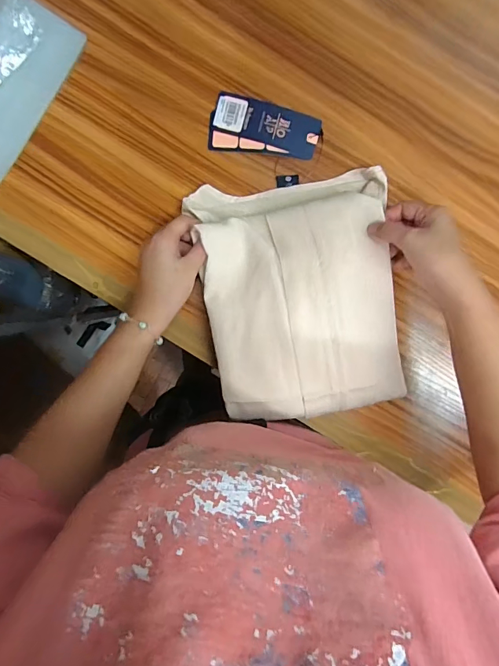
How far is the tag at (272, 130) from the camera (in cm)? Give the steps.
Opposite edges: (209, 121), (323, 133)
True size ≈ 12.9 cm
Size in pixels = sqrt((323 - 209)^2 + (133 - 121)^2) = 115 px
Focal length ≈ 410 px
Distance = focal length * true size / size in pixels = 410 * 12.9 / 115 = 46.0 cm
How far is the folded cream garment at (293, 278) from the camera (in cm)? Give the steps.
Opposite edges: (286, 186), (312, 418)
True size ≈ 25.9 cm
Size in pixels = sqrt((312 - 286)^2 + (418 - 186)^2) = 233 px
Distance = focal length * true size / size in pixels = 410 * 25.9 / 233 = 45.6 cm
